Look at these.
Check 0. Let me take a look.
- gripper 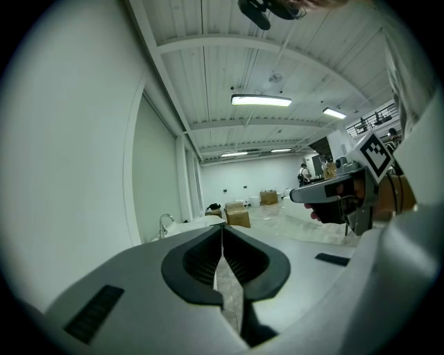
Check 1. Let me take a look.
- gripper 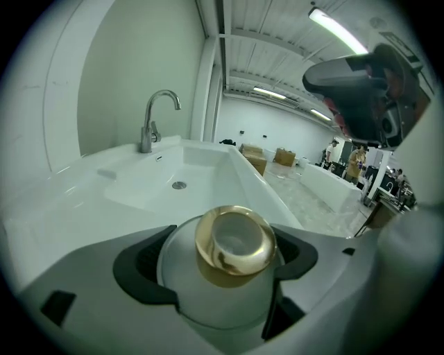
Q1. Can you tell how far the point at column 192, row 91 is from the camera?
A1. approx. 4.1 feet

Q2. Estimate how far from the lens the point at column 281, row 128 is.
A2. approx. 15.5 feet

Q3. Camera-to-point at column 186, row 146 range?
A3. approx. 2.3 feet

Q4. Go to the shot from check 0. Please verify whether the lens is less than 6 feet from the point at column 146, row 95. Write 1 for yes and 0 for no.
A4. 1

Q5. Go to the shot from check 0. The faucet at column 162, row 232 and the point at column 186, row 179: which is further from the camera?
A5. the point at column 186, row 179

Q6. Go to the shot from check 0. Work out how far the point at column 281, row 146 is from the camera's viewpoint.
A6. approx. 16.2 feet

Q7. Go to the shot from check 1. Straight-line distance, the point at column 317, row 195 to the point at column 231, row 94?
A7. approx. 15.9 feet

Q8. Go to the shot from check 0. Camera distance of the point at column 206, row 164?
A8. approx. 16.3 feet

